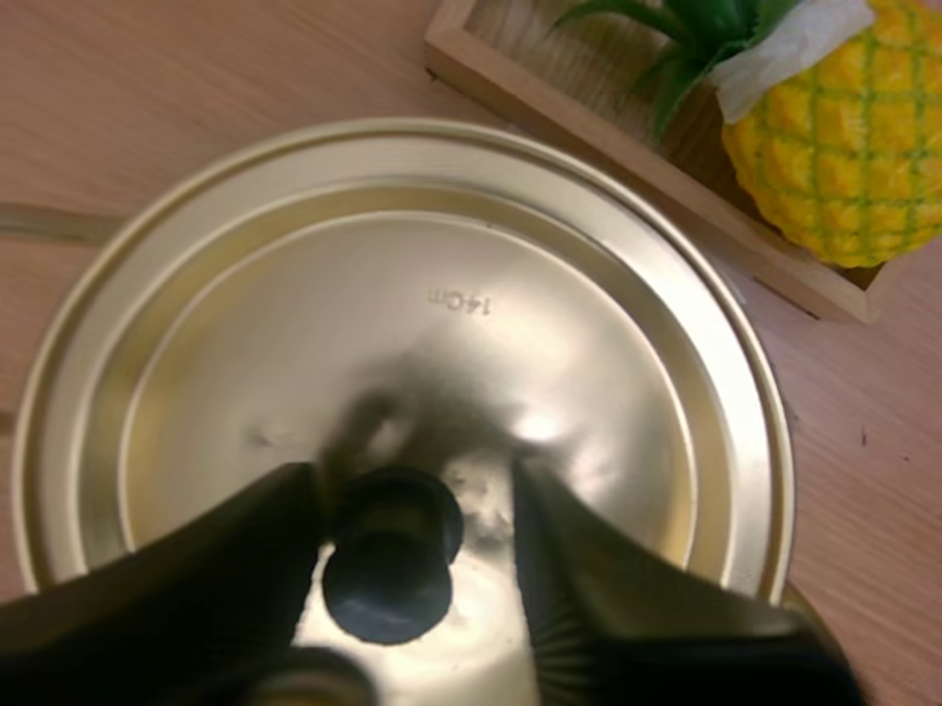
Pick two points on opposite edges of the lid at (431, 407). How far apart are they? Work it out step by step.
Actual size ≈ 17.1 cm
Edges: (70, 300), (790, 514)
Size in pixels = sqrt((790 - 70)^2 + (514 - 300)^2) = 751 px
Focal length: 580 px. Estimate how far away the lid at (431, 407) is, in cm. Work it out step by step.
Distance from the camera = focal length * actual size / size in pixels = 580 * 17.1 / 751 = 13.2 cm
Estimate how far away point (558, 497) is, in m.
0.10
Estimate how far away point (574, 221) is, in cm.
12.8
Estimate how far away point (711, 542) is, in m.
0.14
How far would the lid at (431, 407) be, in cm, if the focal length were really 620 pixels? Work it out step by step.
Distance from the camera = focal length * actual size / size in pixels = 620 * 17.1 / 751 = 14.1 cm
